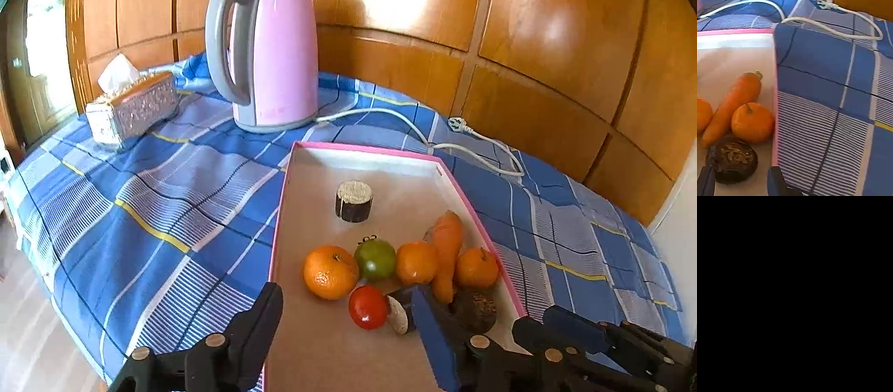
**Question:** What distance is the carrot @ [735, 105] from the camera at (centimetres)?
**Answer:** 19.4

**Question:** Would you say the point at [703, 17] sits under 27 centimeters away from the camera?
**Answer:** No

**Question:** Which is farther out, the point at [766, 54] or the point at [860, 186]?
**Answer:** point at [766, 54]

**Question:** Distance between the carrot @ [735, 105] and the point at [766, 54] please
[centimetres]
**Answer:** 12.3

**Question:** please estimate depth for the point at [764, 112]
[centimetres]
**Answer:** 17.9

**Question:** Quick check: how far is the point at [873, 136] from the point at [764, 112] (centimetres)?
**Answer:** 12.2

